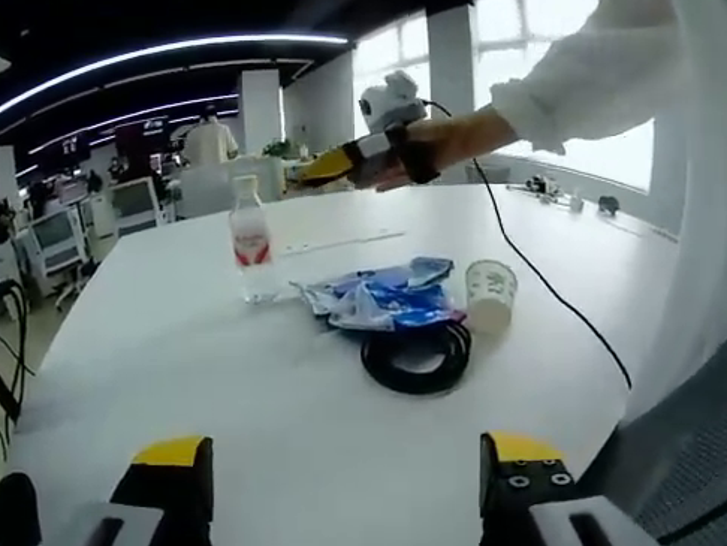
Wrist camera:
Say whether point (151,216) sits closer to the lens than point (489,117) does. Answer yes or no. No
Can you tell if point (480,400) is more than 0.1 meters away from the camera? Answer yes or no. Yes
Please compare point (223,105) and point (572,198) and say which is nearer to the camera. point (572,198)
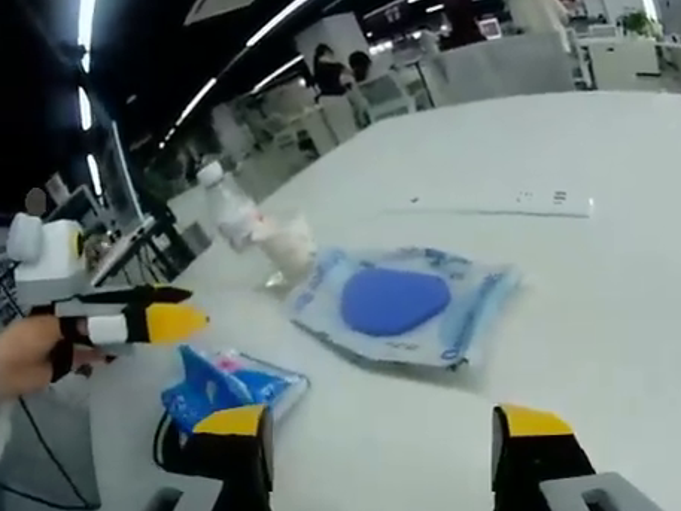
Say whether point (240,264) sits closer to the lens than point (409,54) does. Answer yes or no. Yes
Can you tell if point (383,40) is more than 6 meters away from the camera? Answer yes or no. No
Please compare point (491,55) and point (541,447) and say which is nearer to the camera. point (541,447)
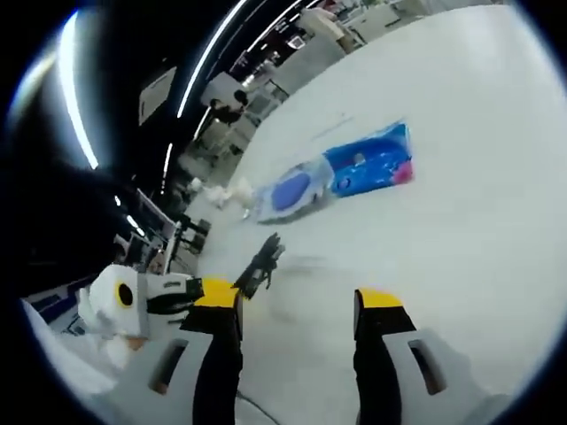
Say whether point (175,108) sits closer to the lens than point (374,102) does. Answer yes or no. No
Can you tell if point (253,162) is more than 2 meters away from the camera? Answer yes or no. No
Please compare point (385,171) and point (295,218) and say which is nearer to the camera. point (385,171)
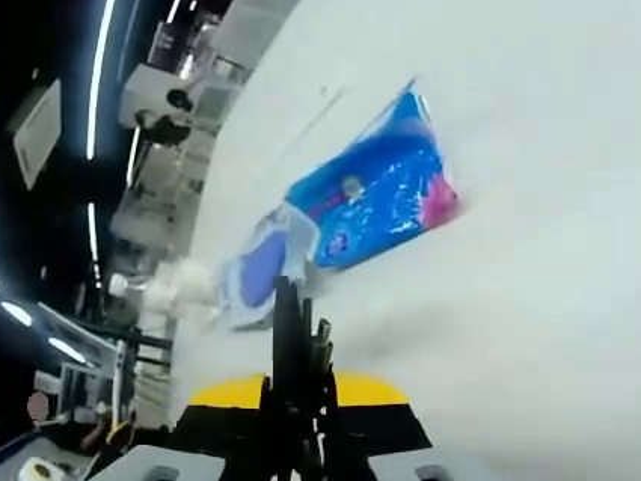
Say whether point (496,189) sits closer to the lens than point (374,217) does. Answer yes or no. Yes
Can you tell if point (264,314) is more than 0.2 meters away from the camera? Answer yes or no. Yes
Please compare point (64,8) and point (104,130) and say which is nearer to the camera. point (64,8)
